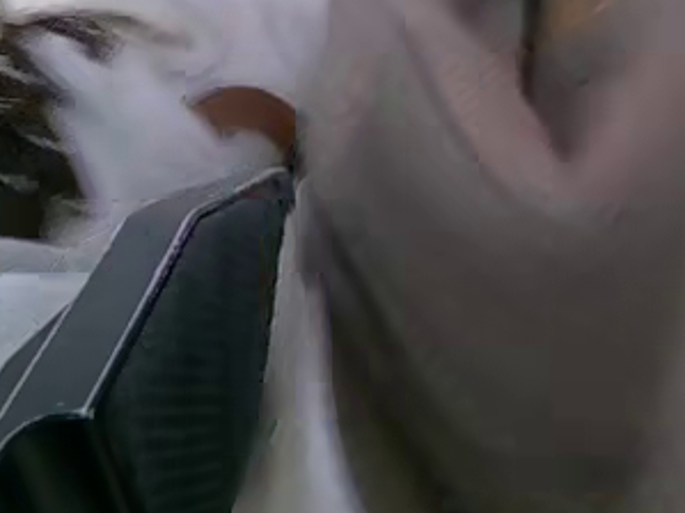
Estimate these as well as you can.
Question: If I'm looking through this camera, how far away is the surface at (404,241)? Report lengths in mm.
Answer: 85 mm.

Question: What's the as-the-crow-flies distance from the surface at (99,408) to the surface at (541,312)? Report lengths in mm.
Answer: 36 mm.

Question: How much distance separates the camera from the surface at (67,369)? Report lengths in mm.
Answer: 68 mm.

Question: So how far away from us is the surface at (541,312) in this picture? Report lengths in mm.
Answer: 77 mm.

